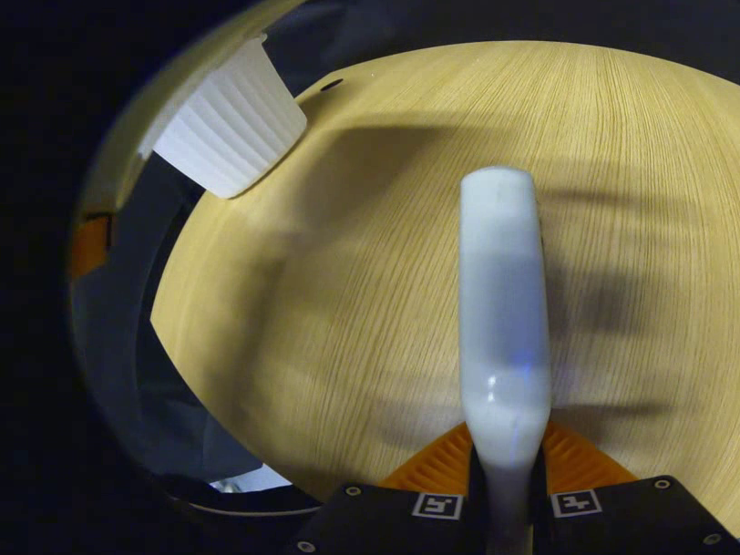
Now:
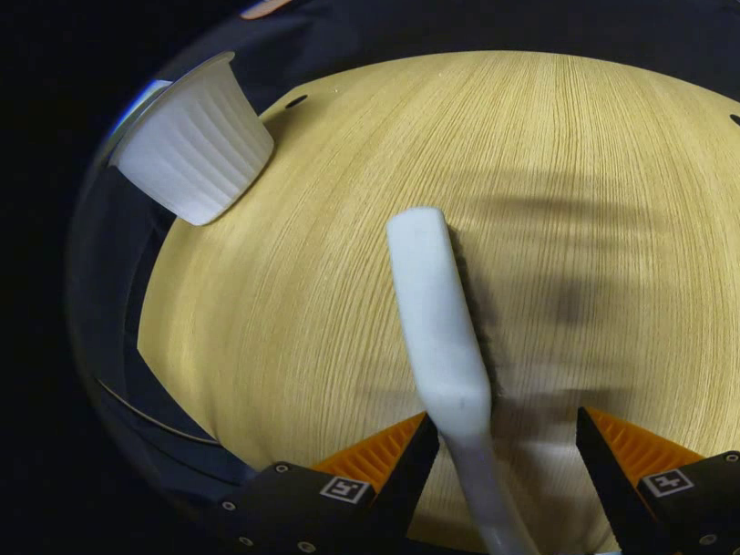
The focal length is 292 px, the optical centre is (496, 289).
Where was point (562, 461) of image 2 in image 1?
hidden
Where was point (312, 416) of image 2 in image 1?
[321, 404]
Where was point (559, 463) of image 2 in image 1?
hidden
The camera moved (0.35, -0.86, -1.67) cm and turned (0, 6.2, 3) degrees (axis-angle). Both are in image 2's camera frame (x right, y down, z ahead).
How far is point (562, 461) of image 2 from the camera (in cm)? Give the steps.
Match in image 1: hidden, so can't triangulate
Depth ≈ 13.2 cm
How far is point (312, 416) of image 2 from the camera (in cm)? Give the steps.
Match in image 1: (321, 404)
Lens distortion: too large to triangulate
Depth ≈ 14.7 cm
